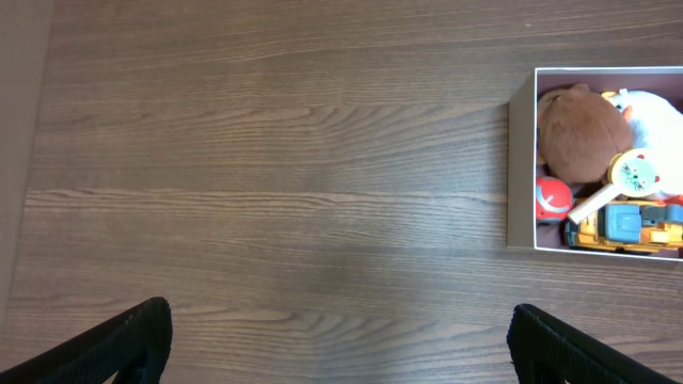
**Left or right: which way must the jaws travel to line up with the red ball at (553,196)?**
right

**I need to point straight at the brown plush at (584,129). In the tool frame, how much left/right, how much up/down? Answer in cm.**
right by 25.0 cm and down by 2.5 cm

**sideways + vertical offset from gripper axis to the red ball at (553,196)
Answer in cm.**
right by 22.7 cm and down by 9.6 cm

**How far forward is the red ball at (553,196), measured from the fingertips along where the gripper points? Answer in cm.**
around 26.3 cm

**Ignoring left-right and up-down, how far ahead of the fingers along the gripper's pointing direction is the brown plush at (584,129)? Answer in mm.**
around 279 mm

